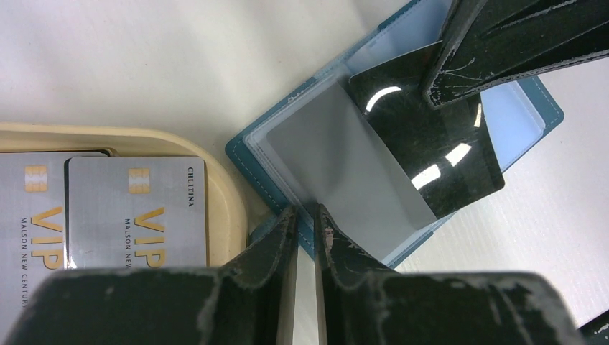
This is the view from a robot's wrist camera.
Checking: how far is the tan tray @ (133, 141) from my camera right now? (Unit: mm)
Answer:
119
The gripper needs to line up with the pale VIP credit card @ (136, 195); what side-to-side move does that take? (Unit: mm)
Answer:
72 left
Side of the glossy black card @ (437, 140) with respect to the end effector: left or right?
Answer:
right
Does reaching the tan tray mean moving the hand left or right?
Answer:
left
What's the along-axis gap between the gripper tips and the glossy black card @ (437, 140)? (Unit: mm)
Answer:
27
